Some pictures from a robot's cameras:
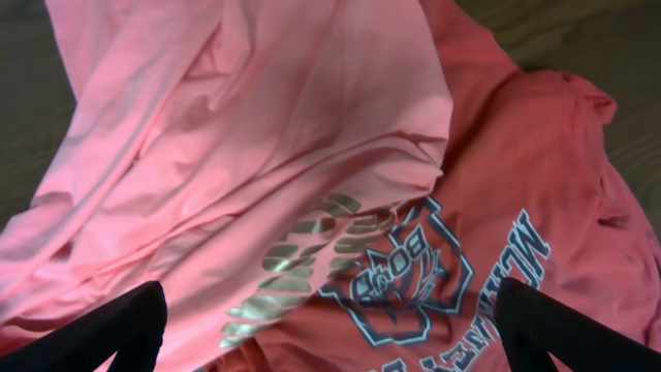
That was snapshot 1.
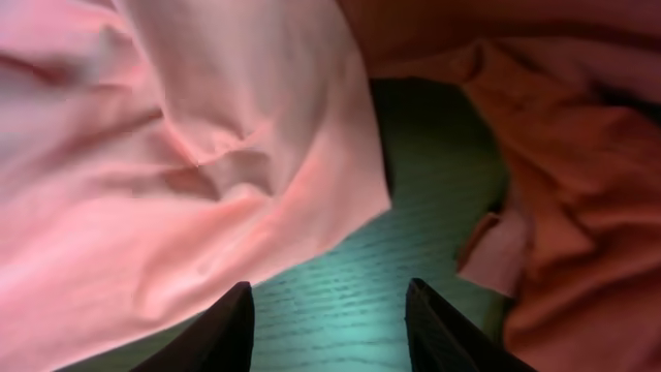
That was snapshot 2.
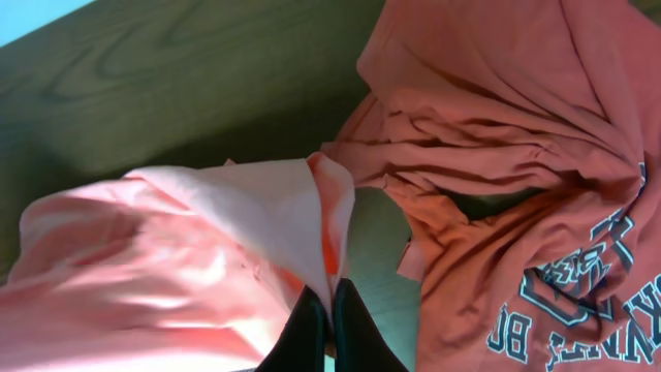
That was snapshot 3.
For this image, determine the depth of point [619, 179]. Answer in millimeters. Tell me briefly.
That's 298 millimeters.
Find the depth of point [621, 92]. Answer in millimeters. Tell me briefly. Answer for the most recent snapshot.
Approximately 321 millimeters.
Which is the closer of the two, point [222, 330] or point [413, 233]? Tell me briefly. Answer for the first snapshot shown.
Point [222, 330], by the look of it.
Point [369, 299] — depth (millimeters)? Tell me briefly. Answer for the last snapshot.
Somewhere near 363 millimeters.
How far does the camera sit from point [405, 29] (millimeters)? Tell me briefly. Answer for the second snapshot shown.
It's about 146 millimeters away.
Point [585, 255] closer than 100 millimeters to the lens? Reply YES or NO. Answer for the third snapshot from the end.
NO.
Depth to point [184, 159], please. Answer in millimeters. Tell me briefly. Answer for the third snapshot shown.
It's 423 millimeters away.
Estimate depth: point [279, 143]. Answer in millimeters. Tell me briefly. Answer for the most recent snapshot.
Roughly 398 millimeters from the viewpoint.
